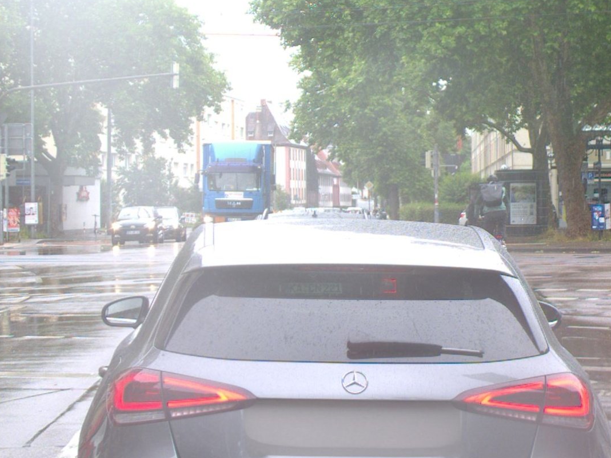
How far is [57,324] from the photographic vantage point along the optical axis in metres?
5.89

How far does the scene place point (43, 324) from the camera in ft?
19.4

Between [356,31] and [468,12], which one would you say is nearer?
[468,12]

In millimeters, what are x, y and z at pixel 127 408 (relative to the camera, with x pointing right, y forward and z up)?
(-533, 5884, -537)

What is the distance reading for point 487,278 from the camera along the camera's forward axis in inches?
231

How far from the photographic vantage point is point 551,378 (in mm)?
5789

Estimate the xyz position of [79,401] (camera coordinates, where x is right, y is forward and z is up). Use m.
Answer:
(-0.67, 5.78, -0.51)

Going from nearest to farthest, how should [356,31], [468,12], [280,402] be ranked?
[280,402] → [468,12] → [356,31]

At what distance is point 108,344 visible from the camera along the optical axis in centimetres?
573

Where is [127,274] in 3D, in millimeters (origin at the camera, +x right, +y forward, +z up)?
(-528, 5792, -133)

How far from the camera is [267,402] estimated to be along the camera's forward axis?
19.0ft

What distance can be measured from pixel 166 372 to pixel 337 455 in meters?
0.57

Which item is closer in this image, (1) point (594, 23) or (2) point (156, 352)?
(2) point (156, 352)

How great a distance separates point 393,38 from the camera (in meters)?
68.5

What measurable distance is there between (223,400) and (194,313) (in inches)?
10.6

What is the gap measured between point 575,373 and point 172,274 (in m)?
1.24

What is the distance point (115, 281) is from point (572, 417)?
1424 mm

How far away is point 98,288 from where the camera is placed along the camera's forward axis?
5.85 meters

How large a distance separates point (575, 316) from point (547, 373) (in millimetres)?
211

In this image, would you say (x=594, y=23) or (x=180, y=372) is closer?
(x=180, y=372)

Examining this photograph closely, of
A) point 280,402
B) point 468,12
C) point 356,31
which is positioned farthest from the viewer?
point 356,31

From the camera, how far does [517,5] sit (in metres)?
60.2

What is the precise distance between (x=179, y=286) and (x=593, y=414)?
130 cm
